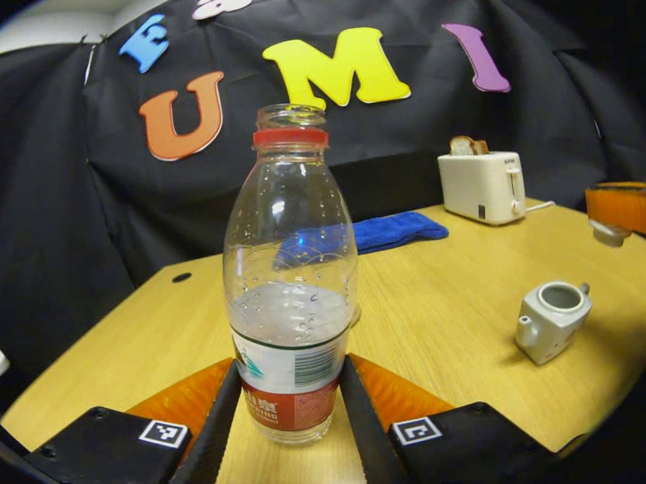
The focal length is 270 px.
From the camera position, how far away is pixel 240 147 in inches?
25.12

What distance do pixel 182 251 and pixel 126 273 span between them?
0.249 m

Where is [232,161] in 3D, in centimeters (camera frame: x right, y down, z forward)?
(-23.5, -24.7, 64.6)

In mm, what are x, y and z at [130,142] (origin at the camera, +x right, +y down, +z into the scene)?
(-580, -366, 605)

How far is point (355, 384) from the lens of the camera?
10.9 centimetres

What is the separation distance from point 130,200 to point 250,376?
0.817 metres

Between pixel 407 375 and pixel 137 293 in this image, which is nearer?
pixel 407 375

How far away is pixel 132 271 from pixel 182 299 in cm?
46.4

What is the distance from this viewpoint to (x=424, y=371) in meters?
0.186

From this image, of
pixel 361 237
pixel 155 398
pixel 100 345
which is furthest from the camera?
pixel 361 237

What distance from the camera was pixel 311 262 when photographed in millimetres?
96

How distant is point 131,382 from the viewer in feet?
0.686

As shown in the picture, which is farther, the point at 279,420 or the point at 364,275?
the point at 364,275

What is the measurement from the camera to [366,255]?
1.546 ft

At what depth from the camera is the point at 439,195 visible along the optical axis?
27.64 inches

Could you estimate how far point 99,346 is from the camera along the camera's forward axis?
28.7 centimetres

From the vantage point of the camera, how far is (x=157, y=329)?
335 millimetres

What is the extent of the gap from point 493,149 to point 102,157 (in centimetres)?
123.2

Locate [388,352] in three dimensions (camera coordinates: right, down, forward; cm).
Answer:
(6.3, 11.5, 22.1)

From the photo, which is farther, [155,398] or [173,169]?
[173,169]

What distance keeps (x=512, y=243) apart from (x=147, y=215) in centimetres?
91.6

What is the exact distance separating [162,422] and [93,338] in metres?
0.461

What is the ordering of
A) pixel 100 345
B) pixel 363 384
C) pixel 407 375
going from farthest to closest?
pixel 100 345
pixel 407 375
pixel 363 384
